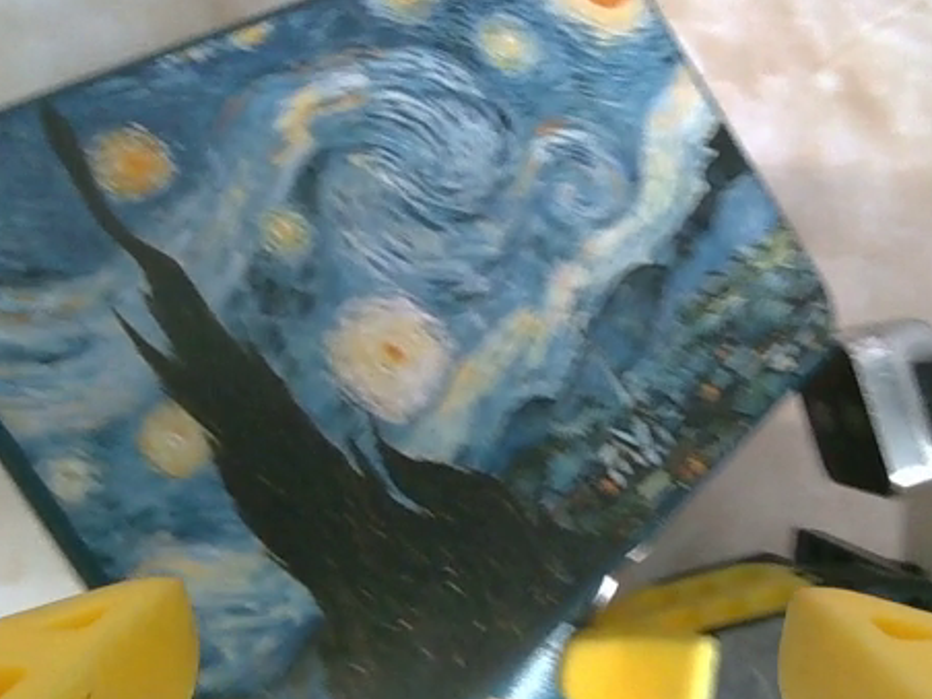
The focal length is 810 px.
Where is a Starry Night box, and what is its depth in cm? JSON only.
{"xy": [353, 312], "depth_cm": 14.7}
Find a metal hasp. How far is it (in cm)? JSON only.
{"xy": [924, 425], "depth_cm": 19.5}
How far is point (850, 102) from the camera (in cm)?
35.9
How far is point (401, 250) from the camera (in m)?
0.155
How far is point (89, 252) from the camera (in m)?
0.129
